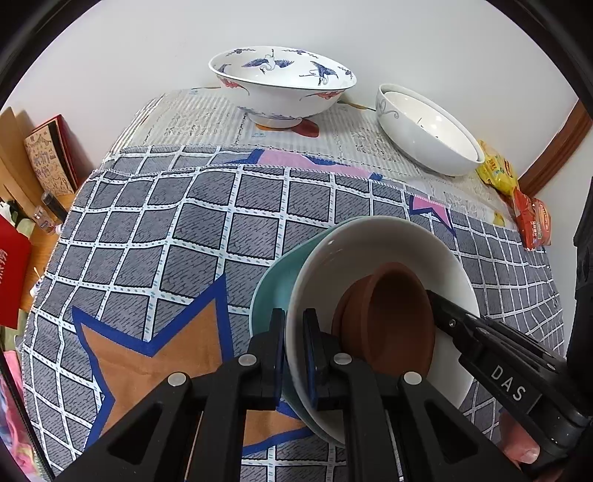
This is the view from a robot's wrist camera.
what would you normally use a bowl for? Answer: It's normally used to hold or serve food.
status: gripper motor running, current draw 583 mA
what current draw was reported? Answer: 583 mA
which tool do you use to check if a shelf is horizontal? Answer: a spirit level
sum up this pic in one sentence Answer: A black gripper is reaching over a cloth-covered table with several bowls on it.
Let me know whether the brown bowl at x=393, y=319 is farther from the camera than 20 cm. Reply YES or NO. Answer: NO.
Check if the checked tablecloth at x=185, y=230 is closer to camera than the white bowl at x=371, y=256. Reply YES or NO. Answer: NO.
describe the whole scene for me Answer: A table is covered by a dark cloth with a pale grid and star shapes, with a newspaper-like sheet showing at the back. Some dishes are grouped under the gripper and others sit near the wall. Shiny packets lie at the right edge, and there's some clutter off to the left.
